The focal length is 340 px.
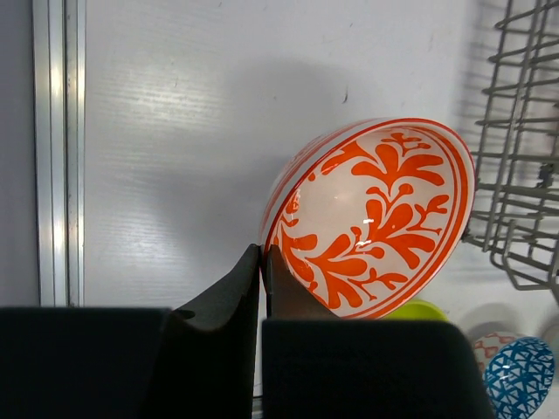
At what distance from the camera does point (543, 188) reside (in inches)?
15.13

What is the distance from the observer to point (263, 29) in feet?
0.947

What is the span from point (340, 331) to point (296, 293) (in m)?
0.060

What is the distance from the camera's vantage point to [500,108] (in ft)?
1.216

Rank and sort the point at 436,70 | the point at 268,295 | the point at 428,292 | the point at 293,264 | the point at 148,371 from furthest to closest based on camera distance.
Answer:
the point at 428,292 → the point at 436,70 → the point at 293,264 → the point at 268,295 → the point at 148,371

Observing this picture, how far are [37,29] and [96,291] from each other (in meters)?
0.210

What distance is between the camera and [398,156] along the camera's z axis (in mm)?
179

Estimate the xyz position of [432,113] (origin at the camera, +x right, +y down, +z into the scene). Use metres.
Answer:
(0.160, -0.102, 0.352)

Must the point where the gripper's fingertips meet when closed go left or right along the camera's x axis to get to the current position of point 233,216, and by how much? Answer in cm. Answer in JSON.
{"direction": "left", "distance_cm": 3.5}

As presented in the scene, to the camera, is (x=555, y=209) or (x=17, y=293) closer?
(x=17, y=293)

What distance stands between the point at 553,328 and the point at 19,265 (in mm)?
619

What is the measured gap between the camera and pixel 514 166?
388 millimetres

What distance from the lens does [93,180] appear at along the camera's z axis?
273 mm

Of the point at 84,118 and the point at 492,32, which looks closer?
the point at 84,118

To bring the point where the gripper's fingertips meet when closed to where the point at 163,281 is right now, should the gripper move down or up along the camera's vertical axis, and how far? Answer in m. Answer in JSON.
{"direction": "down", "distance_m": 0.045}

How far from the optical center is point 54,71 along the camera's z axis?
0.258m

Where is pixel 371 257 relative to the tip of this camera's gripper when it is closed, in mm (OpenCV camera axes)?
(62, 10, 55)

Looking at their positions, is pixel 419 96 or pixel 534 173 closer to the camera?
pixel 419 96

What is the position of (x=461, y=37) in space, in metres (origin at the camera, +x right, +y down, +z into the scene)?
(0.187, -0.178, 0.344)

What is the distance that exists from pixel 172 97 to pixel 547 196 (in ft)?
1.341

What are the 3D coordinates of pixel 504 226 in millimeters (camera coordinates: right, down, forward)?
(271, 18, 406)

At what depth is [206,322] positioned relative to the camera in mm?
69

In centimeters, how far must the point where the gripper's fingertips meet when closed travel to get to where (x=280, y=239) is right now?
3.2

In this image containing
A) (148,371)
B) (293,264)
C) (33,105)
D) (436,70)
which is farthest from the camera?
(436,70)

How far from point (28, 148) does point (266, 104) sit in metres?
0.192

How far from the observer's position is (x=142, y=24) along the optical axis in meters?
0.262

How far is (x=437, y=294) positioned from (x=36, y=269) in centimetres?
40.9
